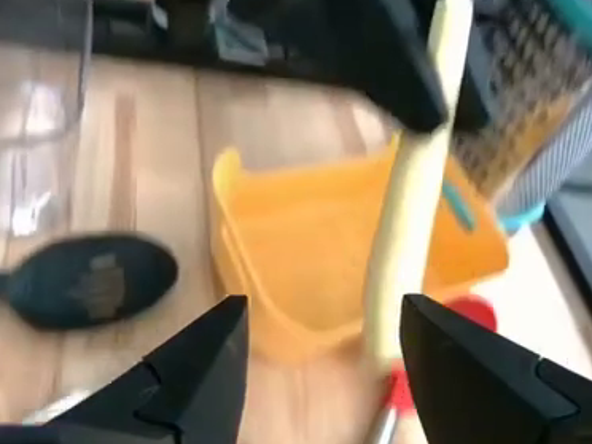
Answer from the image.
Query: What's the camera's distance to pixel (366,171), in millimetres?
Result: 435
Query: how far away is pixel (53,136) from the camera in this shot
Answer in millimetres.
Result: 277
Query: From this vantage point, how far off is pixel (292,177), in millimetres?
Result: 398
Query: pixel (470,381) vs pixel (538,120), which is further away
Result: pixel (538,120)
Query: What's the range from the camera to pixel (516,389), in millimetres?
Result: 67
